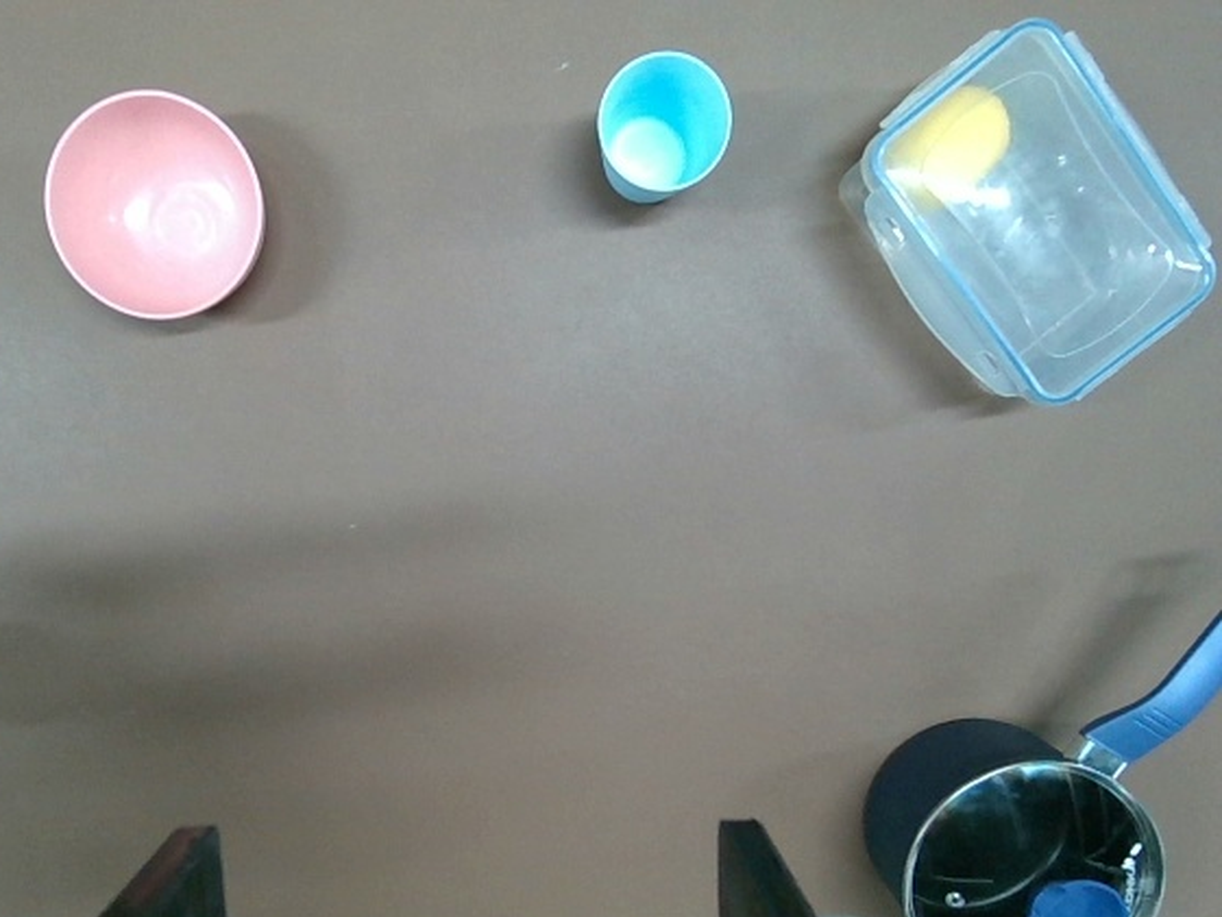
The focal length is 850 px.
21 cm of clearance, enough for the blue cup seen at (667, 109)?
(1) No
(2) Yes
(2)
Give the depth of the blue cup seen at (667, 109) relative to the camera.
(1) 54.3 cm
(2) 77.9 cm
(1)
